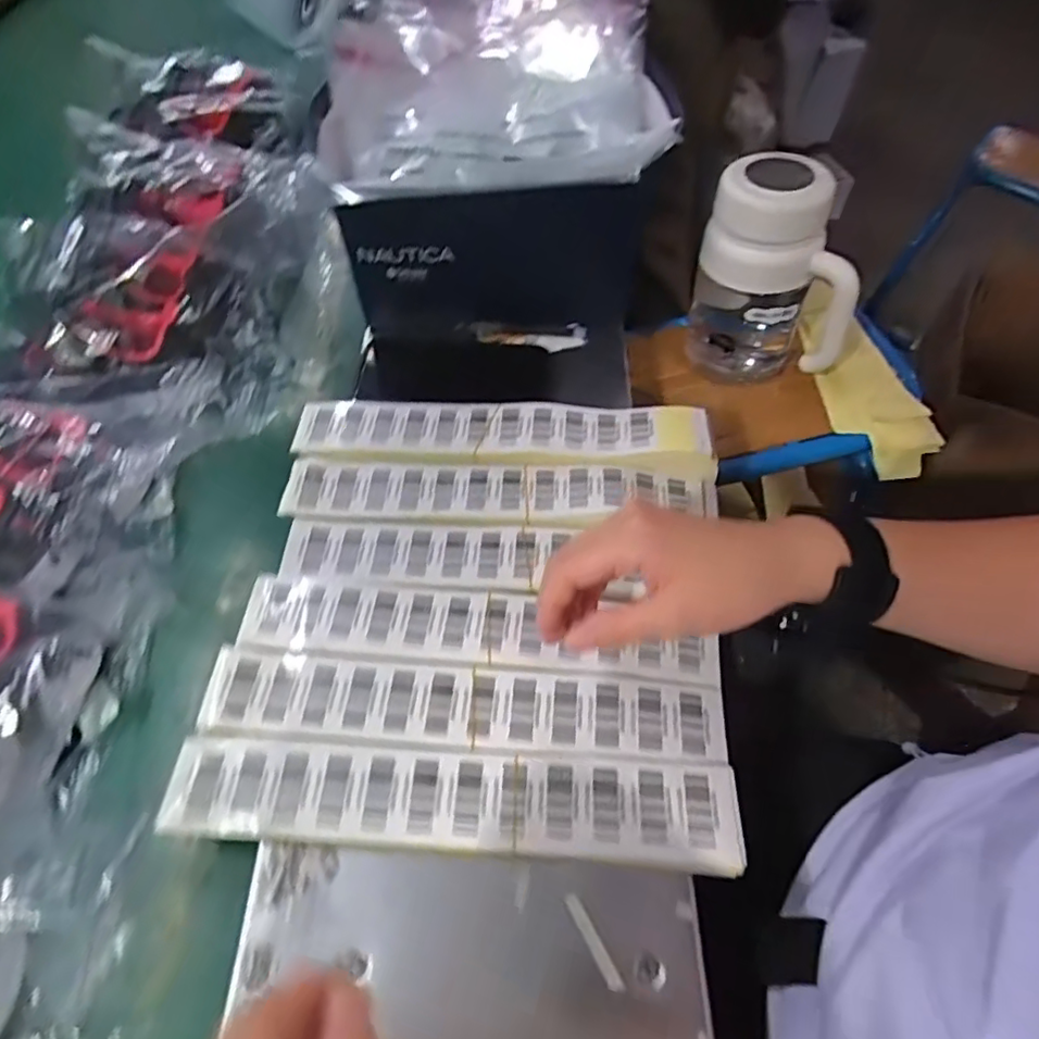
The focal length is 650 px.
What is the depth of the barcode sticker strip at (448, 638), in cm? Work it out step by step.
Edges: (245, 613), (717, 650)
Real size: about 32.1 cm
Size in the image = sqrt((717 - 245)^2 + (650 - 613)^2) = 473 px
Depth = focal length * real size / size in the image = 650 * 32.1 / 473 = 44.1 cm
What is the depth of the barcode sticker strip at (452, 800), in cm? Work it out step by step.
Edges: (170, 781), (741, 825)
Real size: about 32.2 cm
Size in the image = sqrt((741 - 170)^2 + (825 - 781)^2) = 573 px
Depth = focal length * real size / size in the image = 650 * 32.2 / 573 = 36.5 cm
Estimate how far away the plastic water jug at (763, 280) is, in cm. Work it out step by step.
Edges: (766, 151), (766, 378)
Real size: about 21.0 cm
Size in the image = 378 - 151 = 227 px
Depth = focal length * real size / size in the image = 650 * 21.0 / 227 = 60.1 cm
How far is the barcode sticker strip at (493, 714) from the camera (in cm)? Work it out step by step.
Edges: (208, 687), (721, 724)
Real size: about 32.2 cm
Size in the image = sqrt((721 - 208)^2 + (724 - 687)^2) = 514 px
Depth = focal length * real size / size in the image = 650 * 32.2 / 514 = 40.7 cm
